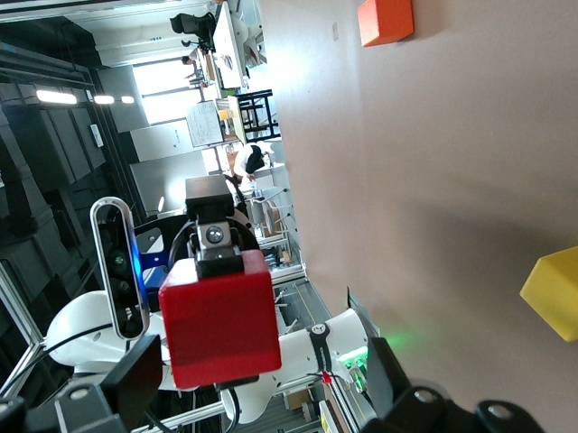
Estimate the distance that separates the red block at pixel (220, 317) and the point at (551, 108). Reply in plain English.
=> Straight-line distance, the red block at pixel (220, 317) to the point at (551, 108): 30.4 cm.
